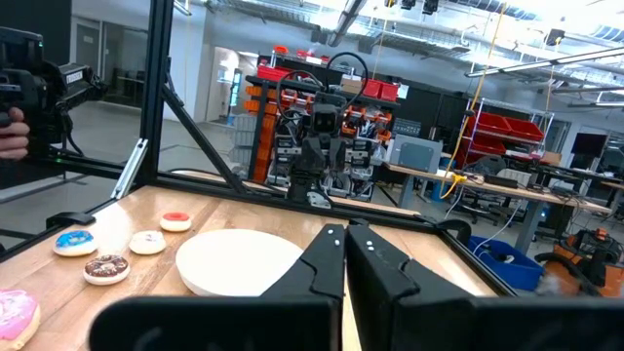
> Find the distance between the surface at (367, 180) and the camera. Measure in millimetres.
2322 millimetres.
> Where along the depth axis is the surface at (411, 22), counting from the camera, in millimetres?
4277 millimetres.
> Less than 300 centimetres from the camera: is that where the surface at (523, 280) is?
Yes.
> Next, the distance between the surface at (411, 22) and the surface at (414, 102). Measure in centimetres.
115.9 centimetres.
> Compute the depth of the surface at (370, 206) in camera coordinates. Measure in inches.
34.3 inches.
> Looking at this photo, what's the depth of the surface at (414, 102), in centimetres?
407.4 centimetres.
